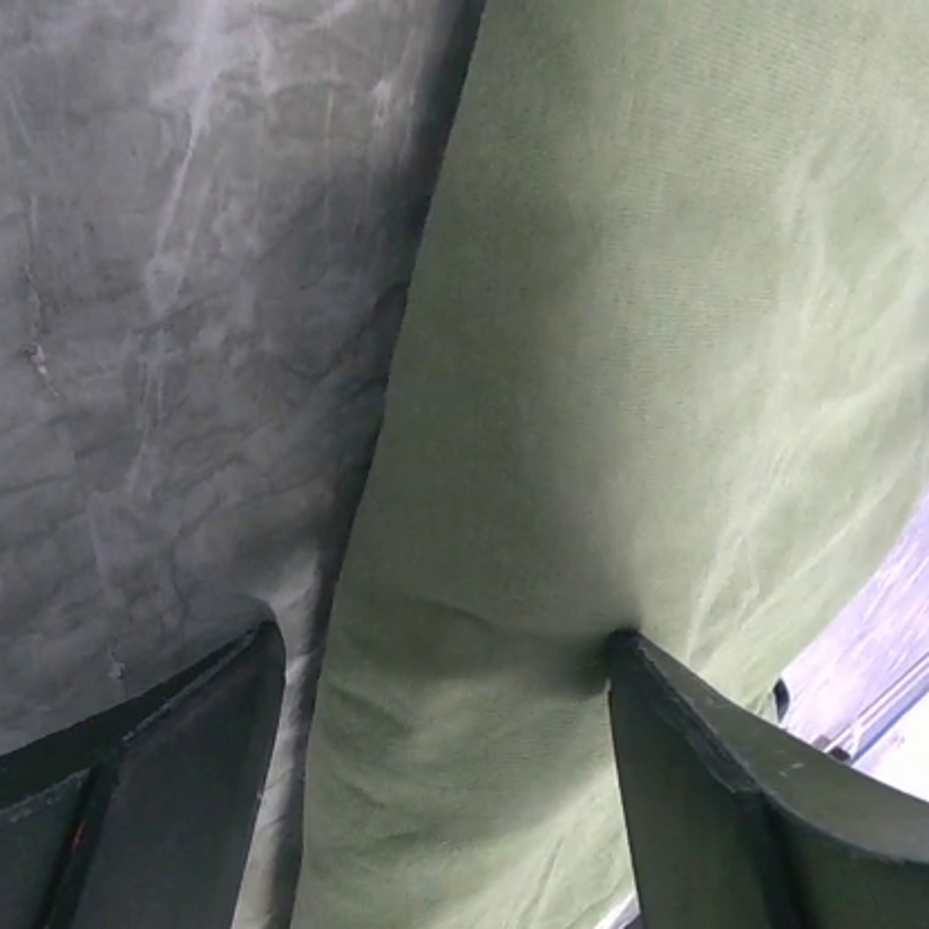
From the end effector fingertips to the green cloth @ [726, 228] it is 79 mm.
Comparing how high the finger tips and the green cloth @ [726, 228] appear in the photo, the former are lower.
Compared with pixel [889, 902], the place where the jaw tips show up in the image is higher.
